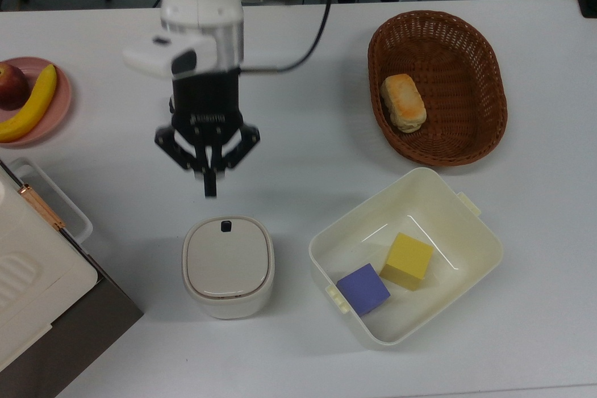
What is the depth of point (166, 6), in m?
0.518
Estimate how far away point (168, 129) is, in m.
0.603
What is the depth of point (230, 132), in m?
0.608
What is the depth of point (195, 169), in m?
0.632
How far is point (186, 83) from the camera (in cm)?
55.1
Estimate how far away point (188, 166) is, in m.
0.623
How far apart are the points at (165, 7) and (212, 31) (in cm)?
5.5
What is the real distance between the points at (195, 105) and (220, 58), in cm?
6.2
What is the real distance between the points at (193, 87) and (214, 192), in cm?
15.1
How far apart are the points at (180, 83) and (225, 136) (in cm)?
8.7
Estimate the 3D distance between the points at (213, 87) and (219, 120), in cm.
5.4
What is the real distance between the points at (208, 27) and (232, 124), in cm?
12.6
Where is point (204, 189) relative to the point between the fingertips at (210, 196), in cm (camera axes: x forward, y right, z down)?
-1.4, -0.6, -0.9
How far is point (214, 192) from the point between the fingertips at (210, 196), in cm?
1.8
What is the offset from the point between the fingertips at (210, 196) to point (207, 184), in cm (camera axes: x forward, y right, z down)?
-2.2, 0.0, -1.6
